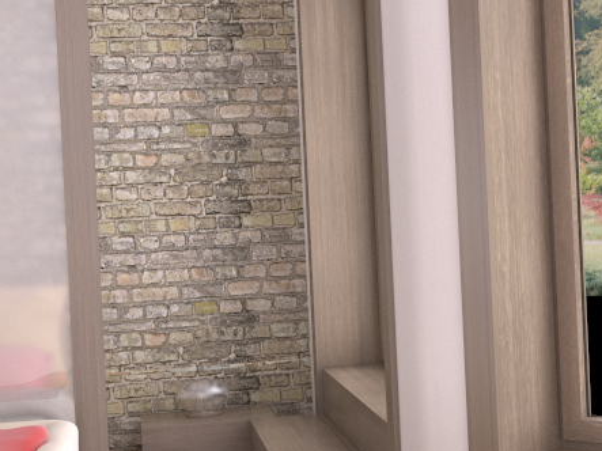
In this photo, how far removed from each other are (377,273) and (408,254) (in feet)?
7.34

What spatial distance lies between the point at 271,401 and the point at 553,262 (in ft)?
10.0

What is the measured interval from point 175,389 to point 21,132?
10.3ft

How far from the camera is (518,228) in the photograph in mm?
4004

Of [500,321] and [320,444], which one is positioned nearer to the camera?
[500,321]

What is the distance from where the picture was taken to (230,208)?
22.5 ft

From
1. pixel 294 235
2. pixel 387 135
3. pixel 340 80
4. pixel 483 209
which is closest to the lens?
pixel 483 209

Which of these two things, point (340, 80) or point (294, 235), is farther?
point (294, 235)

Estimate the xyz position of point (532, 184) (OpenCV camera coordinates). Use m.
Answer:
(0.79, -0.14, 4.07)

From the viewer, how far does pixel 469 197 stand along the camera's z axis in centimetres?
391

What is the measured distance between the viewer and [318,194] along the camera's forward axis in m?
6.48

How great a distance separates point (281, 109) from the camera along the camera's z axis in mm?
6885

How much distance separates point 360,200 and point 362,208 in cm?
4

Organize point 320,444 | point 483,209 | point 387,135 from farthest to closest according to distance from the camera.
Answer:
point 320,444 > point 387,135 > point 483,209

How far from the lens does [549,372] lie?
4.13 metres

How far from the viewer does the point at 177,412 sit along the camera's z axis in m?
6.79

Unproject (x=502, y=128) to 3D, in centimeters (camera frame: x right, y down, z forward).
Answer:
(66, -32, 394)

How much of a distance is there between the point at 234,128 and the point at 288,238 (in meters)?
0.70

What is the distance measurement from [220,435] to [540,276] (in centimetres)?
280

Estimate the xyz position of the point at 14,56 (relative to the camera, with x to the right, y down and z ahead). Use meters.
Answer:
(-0.91, -0.54, 3.92)

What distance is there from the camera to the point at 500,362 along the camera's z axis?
3905mm

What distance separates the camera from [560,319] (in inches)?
163

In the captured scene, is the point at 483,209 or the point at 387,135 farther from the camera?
the point at 387,135
